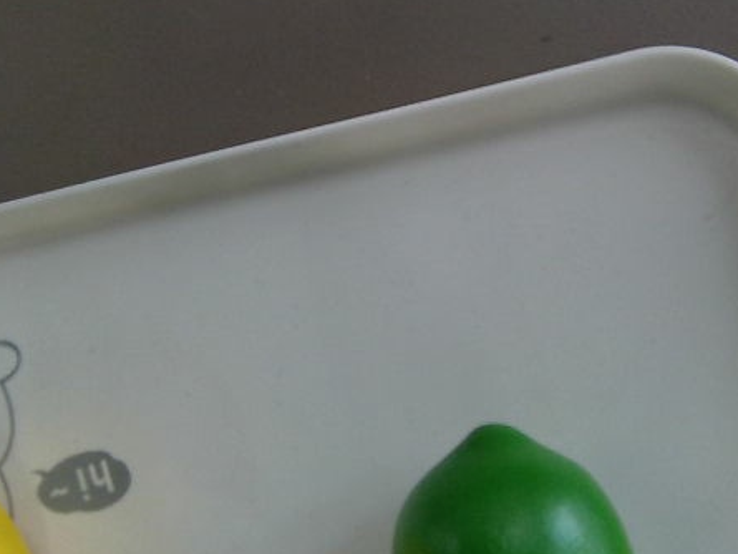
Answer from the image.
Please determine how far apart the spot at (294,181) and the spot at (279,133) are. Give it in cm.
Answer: roughly 1.6 cm
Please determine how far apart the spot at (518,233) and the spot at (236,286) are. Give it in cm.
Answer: roughly 7.9 cm
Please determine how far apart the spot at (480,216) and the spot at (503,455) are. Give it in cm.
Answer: roughly 6.5 cm
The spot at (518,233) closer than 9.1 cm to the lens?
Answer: No
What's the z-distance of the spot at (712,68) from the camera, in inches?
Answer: It's roughly 7.0 in from the lens.
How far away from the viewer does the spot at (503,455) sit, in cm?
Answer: Roughly 16.4 cm.
